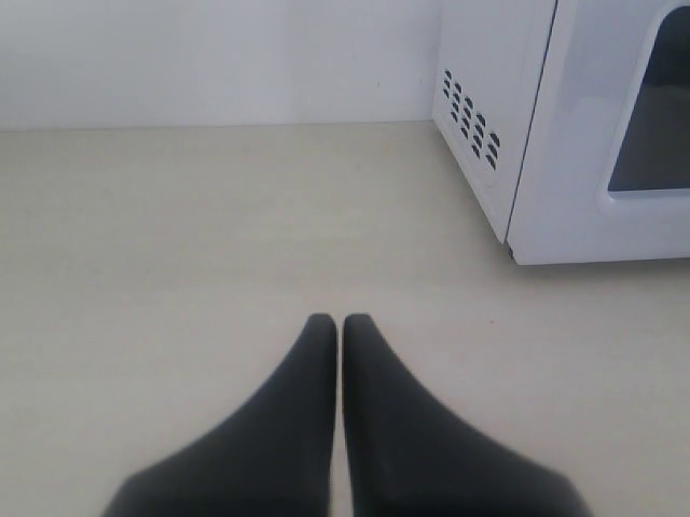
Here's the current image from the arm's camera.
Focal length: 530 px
Depth of the spot at (454,129) from the viewer?
Options: 22 inches | 12 inches | 80 inches | 42 inches
22 inches
depth from camera for the spot at (330,63)
Options: 10 inches | 24 inches | 38 inches | 16 inches
24 inches
Depth order question: does the spot at (357,386) come after the spot at (634,141) going away from the camera?
Options: Yes | No
No
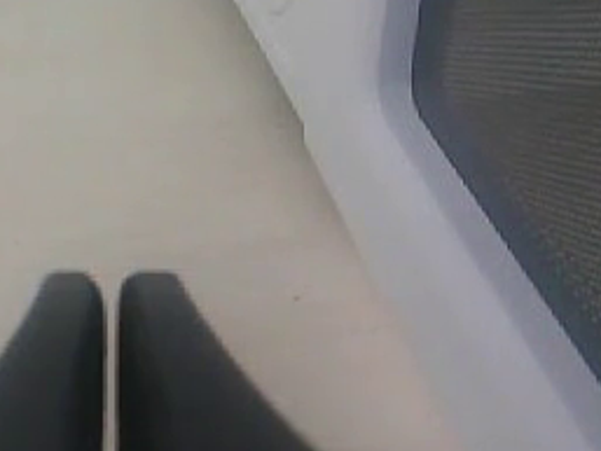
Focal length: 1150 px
Depth of the spot at (31,176) from the viewer?
Options: 4 inches | 8 inches | 37 inches | 17 inches
17 inches
depth from camera for the spot at (419,199)
Options: 14 inches | 7 inches
14 inches
Depth order question: does the spot at (267,293) come after the spot at (532,244) going away from the camera?
Options: No | Yes
Yes
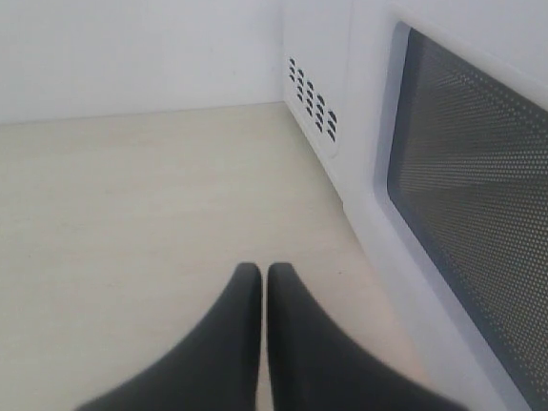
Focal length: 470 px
Depth of the spot at (246,123) from the viewer?
Options: 15 inches | 25 inches
25 inches
depth from camera for the spot at (140,39)
Options: 2 inches | 23 inches | 5 inches | 11 inches
23 inches
Depth order question: does the spot at (133,253) come after the spot at (510,174) going away from the camera?
Options: Yes | No
Yes
